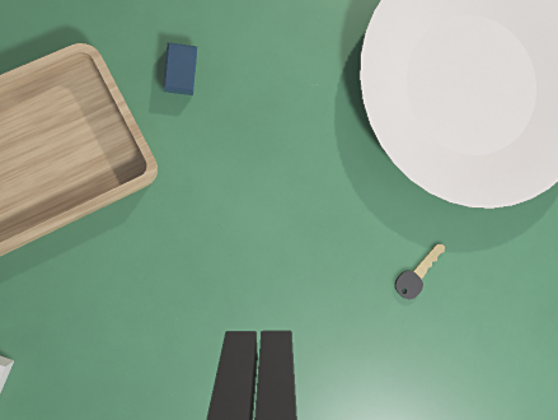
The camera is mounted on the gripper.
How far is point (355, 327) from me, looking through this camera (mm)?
392 mm
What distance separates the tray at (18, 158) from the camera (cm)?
36.2 cm
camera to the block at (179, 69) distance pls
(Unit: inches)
14.6 in
